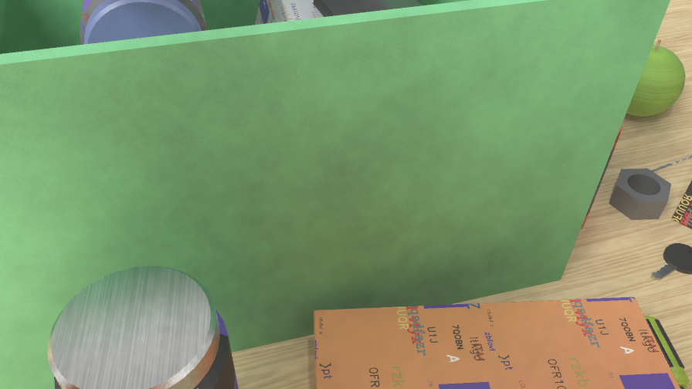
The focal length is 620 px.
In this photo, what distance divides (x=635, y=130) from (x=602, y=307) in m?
0.26

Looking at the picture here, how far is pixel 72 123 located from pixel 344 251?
0.16 meters

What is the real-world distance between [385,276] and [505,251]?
82mm

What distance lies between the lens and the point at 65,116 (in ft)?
0.84

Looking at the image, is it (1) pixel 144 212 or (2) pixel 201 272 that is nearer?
(1) pixel 144 212

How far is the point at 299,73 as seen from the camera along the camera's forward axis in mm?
273

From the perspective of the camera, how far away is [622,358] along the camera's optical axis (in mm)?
353

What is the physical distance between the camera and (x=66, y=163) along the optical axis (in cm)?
27.2

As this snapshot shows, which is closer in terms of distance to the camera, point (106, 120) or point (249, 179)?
point (106, 120)

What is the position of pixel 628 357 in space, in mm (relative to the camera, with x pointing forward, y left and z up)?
(353, -160, -93)

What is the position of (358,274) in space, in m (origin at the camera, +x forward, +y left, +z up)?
(0.379, -0.008, -0.049)

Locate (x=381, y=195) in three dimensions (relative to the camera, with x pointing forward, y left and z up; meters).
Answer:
(0.338, -0.020, -0.001)

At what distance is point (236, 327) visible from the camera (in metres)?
0.38

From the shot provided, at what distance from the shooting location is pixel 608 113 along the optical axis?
0.34 m

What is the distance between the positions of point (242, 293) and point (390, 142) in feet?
0.42

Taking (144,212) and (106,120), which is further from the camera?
(144,212)

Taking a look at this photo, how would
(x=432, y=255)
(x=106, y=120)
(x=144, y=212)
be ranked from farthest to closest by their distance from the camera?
(x=432, y=255), (x=144, y=212), (x=106, y=120)

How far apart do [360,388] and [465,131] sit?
0.487ft

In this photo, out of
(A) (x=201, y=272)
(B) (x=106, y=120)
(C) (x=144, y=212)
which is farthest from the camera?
(A) (x=201, y=272)

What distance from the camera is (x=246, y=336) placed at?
0.39 m

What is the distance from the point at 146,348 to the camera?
235mm

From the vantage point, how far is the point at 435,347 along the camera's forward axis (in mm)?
356

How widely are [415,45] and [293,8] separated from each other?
0.608ft
